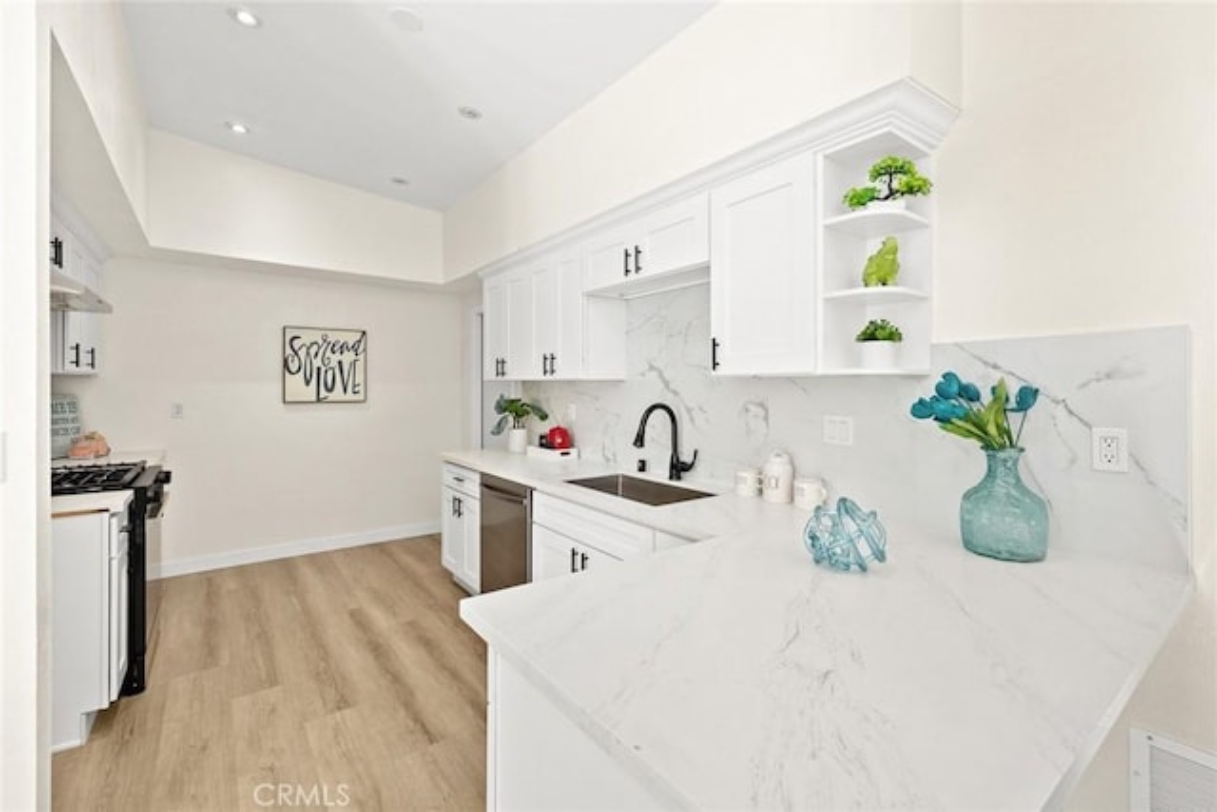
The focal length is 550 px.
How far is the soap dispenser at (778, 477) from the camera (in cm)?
224.0
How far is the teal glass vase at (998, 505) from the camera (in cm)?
150.1
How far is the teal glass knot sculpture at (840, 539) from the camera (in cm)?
136.6
